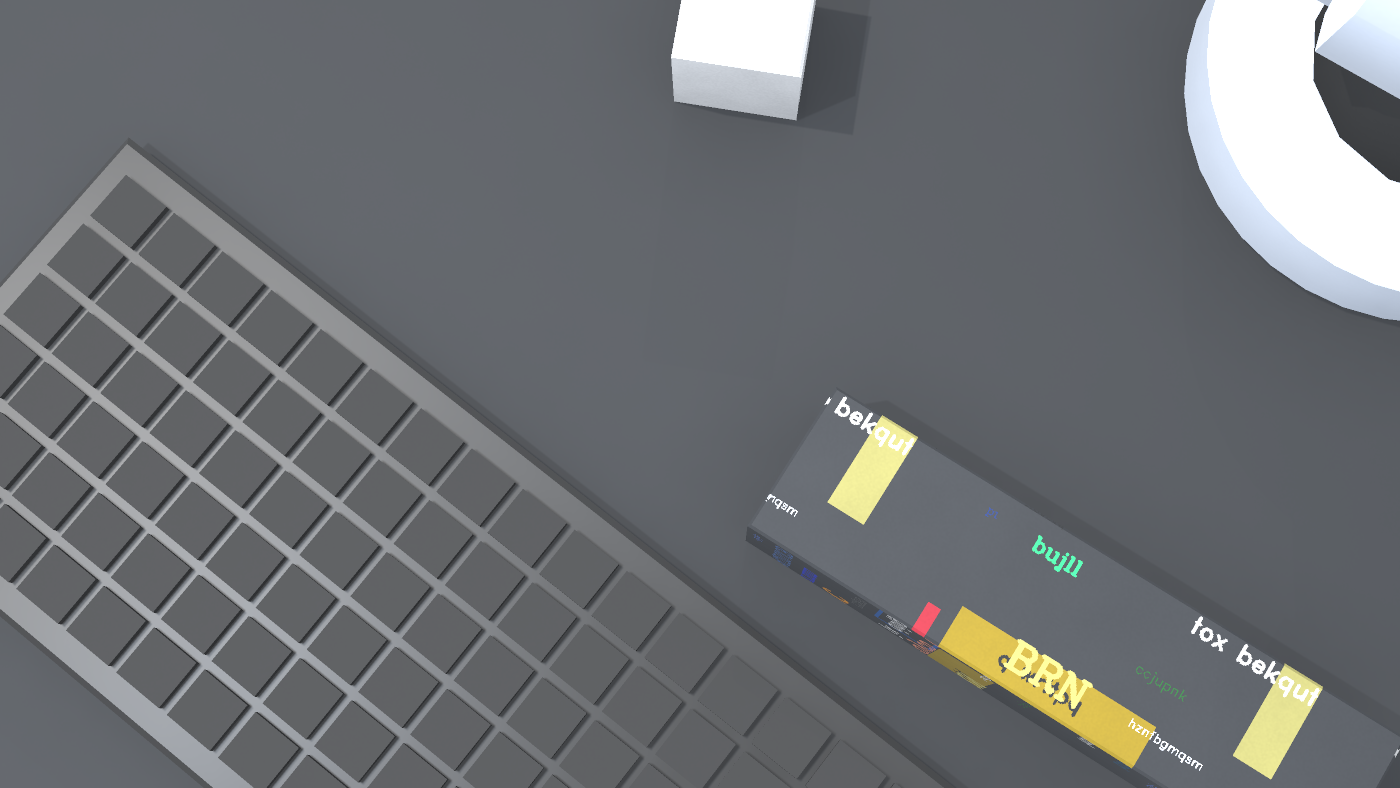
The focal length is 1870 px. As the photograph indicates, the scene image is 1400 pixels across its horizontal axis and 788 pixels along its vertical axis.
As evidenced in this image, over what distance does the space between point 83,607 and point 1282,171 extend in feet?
1.19

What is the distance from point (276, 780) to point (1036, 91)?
0.30m

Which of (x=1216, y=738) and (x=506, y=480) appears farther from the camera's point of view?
(x=506, y=480)

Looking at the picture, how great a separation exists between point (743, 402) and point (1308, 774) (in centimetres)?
18.8

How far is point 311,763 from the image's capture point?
52.1 centimetres

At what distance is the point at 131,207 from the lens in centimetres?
55.3

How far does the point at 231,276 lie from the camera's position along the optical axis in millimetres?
548

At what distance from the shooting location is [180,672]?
0.53 m

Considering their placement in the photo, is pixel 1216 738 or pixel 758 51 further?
pixel 758 51

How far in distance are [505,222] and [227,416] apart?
10.1 cm

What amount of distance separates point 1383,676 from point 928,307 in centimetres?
16.9

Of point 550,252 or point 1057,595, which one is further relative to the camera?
point 550,252

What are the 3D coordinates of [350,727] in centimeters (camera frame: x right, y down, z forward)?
(-9.7, 9.3, 52.2)

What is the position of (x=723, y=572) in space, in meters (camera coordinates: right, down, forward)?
(0.007, 0.052, 0.547)

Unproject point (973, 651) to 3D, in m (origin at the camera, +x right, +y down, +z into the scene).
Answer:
(0.074, 0.070, 0.507)

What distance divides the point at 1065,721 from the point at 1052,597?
0.03 metres

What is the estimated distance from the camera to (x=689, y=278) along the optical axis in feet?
1.85

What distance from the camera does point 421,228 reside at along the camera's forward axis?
22.37 inches

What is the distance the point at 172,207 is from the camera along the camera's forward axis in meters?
0.56

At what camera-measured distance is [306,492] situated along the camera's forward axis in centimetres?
53.6

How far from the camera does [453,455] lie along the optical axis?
1.766 ft
